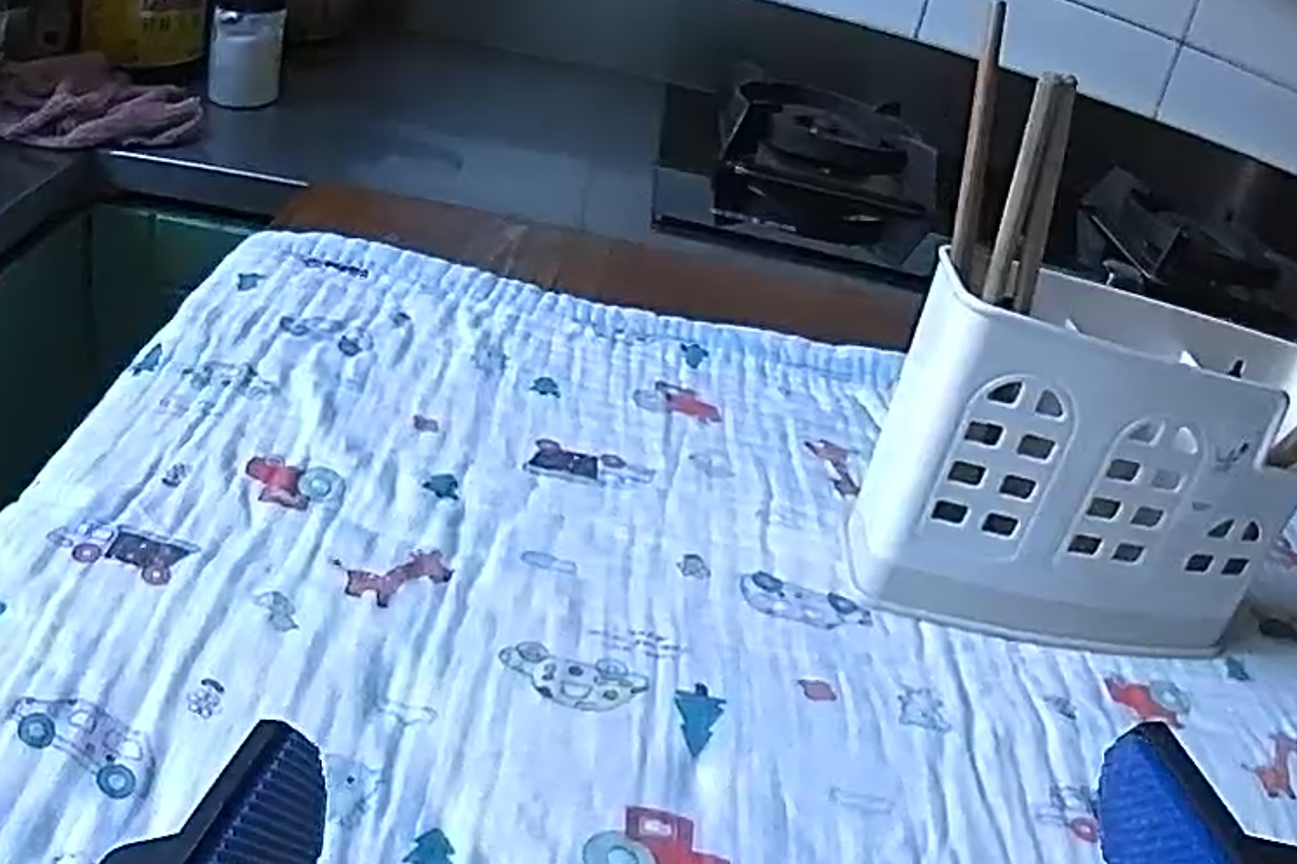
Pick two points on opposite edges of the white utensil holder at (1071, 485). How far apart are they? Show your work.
True size ≈ 15.8 cm
Edge pixels: (1042, 639), (1138, 294)
Apparent size = sqrt((1138 - 1042)^2 + (639 - 294)^2) = 358 px
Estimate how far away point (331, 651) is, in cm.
35.0
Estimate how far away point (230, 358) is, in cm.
49.3
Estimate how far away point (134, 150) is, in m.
0.71
